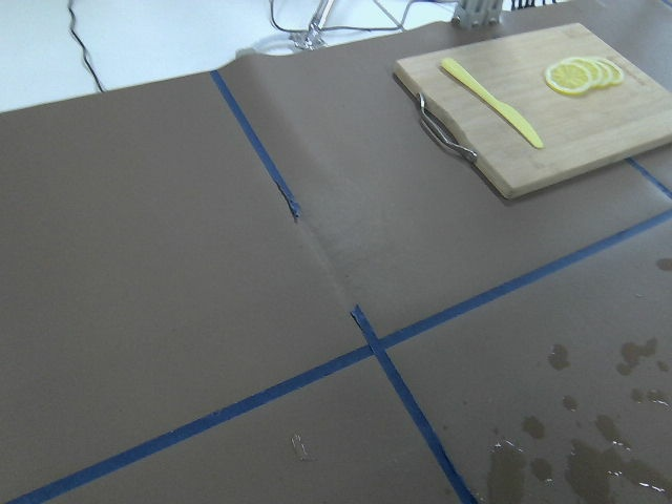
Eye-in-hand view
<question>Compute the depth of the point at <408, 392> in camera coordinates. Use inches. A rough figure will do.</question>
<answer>15</answer>
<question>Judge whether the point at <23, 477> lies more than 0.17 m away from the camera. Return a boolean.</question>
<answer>True</answer>
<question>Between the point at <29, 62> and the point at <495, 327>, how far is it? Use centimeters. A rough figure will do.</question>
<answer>76</answer>
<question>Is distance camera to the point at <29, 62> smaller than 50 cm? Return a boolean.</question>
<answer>False</answer>
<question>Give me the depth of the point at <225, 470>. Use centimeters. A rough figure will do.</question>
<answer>34</answer>
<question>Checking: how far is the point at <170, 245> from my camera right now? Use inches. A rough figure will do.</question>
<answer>17</answer>
